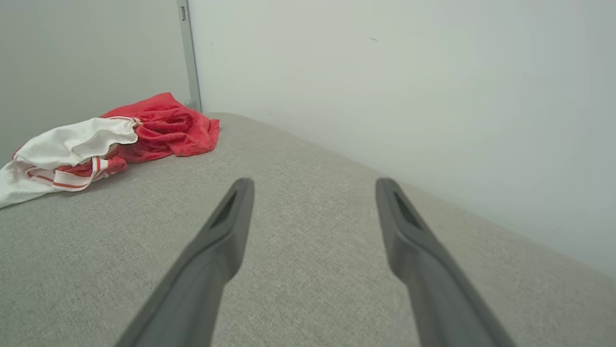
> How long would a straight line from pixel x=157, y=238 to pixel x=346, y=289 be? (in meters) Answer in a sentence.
The 3D distance between pixel x=157, y=238 and pixel x=346, y=289 comes to 0.192 m.
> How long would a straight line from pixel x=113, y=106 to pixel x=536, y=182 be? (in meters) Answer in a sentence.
The 3D distance between pixel x=113, y=106 and pixel x=536, y=182 comes to 0.982 m.
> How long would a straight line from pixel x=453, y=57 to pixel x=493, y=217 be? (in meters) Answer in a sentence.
The 3D distance between pixel x=453, y=57 and pixel x=493, y=217 comes to 0.277 m.
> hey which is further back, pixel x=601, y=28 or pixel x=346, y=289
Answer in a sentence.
In terms of distance to the camera, between pixel x=601, y=28 and pixel x=346, y=289 the larger belongs to pixel x=601, y=28.
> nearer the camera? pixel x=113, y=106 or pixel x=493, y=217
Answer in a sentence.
Of pixel x=113, y=106 and pixel x=493, y=217, the camera is closer to pixel x=493, y=217.
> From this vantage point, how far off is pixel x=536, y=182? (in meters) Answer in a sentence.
As far as I can tell, pixel x=536, y=182 is 0.459 m from the camera.
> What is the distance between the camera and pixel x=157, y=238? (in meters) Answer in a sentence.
The range from the camera to pixel x=157, y=238 is 0.310 m.
